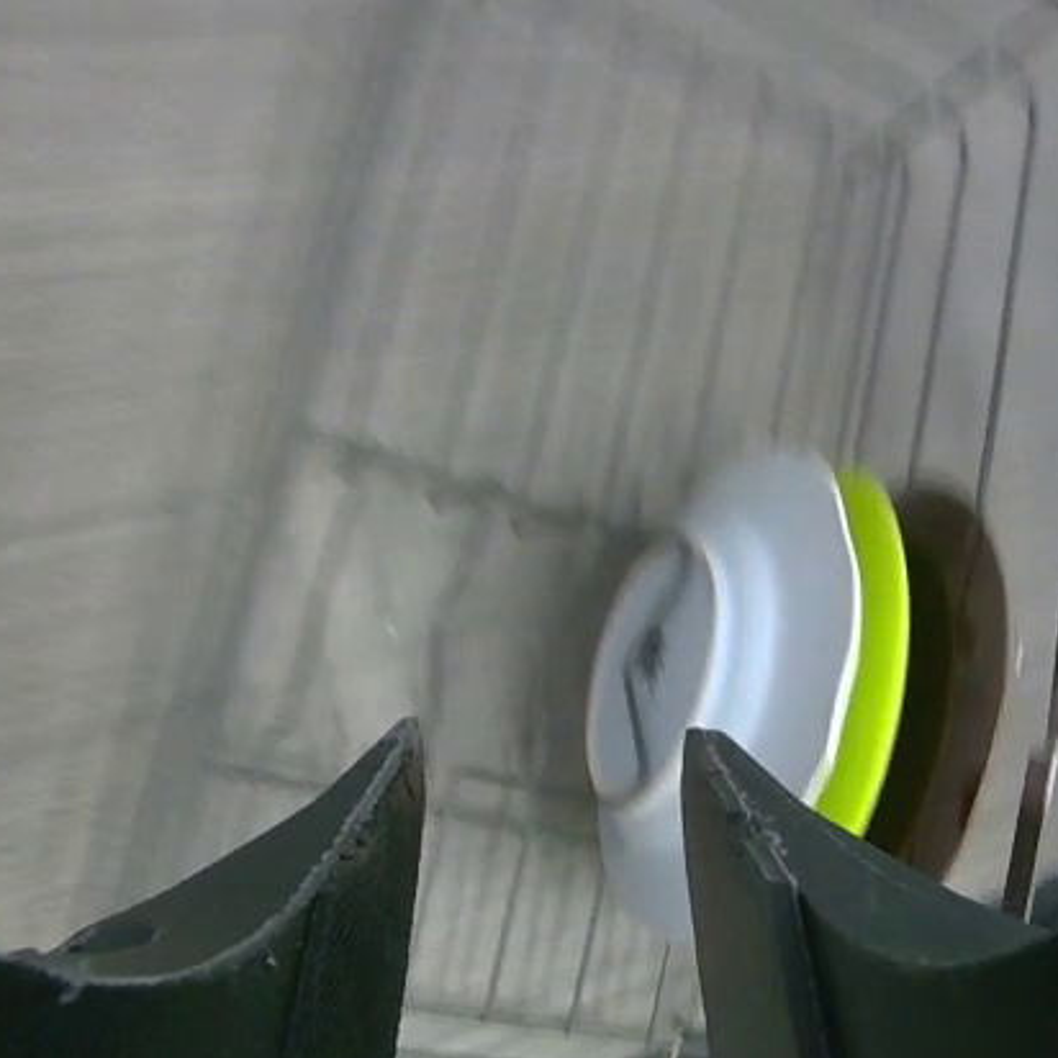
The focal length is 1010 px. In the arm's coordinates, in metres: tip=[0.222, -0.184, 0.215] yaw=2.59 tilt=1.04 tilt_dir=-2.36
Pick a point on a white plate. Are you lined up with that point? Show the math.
White plate: at (733, 622)
Going straight down, the gripper lands at: (341, 743)
Offset right in the picture ≈ 0.081 m
Offset up in the picture ≈ 0.031 m
Picture right, in the arm's axes = (cos(yaw), sin(yaw)) = (cos(2.59), sin(2.59)) = (-0.852, 0.524)
Picture up, in the arm's axes = (-sin(yaw), cos(yaw)) = (-0.524, -0.852)
Move = offset right · picture right + offset up · picture up = 0.081 · (-0.852, 0.524) + 0.031 · (-0.524, -0.852) = (-0.085, 0.016) m
New position = tip + move = (0.222, -0.184) + (-0.085, 0.016) = (0.137, -0.168) m
Distance to move = √((-0.085)² + 0.016²) = 0.086 m
Lined up (within 0.02 m)? 0.086 ≥ 0.02, so no
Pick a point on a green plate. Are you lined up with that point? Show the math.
Green plate: at (853, 784)
Going straight down, the gripper lands at: (341, 743)
Offset right in the picture ≈ 0.095 m
Offset up in the picture ≈ -0.010 m
Picture right, in the arm's axes = (cos(yaw), sin(yaw)) = (cos(2.59), sin(2.59)) = (-0.852, 0.524)
Picture up, in the arm's axes = (-sin(yaw), cos(yaw)) = (-0.524, -0.852)
Move = offset right · picture right + offset up · picture up = 0.095 · (-0.852, 0.524) + (-0.010) · (-0.524, -0.852) = (-0.076, 0.058) m
New position = tip + move = (0.222, -0.184) + (-0.076, 0.058) = (0.146, -0.126) m
Distance to move = √((-0.076)² + 0.058²) = 0.096 m
Lined up (within 0.02 m)? 0.096 ≥ 0.02, so no
